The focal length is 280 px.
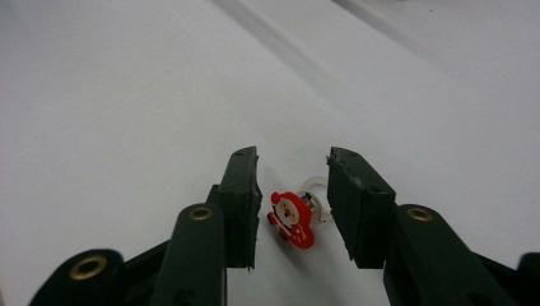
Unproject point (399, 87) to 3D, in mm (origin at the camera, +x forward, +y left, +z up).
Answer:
(164, -77, 39)

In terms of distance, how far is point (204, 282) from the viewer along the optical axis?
0.156ft

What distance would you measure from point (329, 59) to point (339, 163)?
113 millimetres

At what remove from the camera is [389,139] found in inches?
5.74

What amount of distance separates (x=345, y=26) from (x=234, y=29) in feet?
0.253

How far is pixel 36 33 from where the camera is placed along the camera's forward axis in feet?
0.628

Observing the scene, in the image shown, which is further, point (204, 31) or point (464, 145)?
point (204, 31)

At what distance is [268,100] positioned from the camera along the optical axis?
0.160 meters

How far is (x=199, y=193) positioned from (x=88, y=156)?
0.064m

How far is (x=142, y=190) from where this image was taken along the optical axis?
133 millimetres

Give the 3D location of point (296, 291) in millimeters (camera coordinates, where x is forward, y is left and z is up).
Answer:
(111, -11, -56)

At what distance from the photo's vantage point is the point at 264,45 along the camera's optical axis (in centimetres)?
18.3

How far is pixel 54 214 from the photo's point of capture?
12.7 cm

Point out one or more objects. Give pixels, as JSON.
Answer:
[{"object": "little red Santa ring", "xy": [291, 217]}]

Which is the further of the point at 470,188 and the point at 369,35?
the point at 369,35

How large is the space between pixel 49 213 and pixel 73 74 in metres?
0.091

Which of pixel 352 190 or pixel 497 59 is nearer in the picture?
pixel 352 190

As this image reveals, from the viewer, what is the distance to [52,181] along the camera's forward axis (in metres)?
0.135
